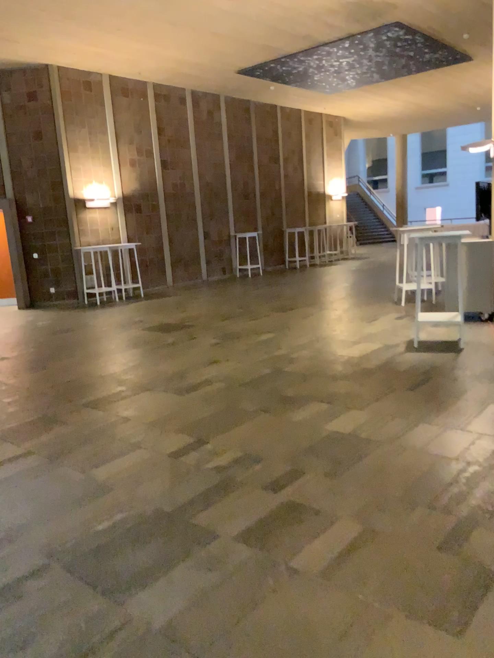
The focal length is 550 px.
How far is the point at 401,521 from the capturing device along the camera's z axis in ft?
8.48

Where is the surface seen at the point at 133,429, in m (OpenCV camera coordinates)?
(-0.82, 0.78, 3.98)

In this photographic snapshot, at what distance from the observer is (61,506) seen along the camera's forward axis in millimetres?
2934

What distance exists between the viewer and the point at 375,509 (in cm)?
271

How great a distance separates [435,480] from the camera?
2.94 meters

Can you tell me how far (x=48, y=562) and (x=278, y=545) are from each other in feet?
3.37

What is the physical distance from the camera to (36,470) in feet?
11.3

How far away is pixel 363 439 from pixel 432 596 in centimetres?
149

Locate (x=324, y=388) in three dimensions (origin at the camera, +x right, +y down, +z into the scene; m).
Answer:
(0.66, 0.56, 4.62)

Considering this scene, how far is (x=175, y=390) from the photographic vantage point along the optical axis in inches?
189

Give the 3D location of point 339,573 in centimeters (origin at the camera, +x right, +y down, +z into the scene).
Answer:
(39, 104, 225)

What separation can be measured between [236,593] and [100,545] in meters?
0.75

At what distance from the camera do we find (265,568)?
7.60ft

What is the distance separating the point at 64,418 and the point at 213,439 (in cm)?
136

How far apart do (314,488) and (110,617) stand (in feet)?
4.15

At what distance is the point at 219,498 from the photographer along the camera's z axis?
9.57 ft

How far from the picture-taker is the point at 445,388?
440 cm
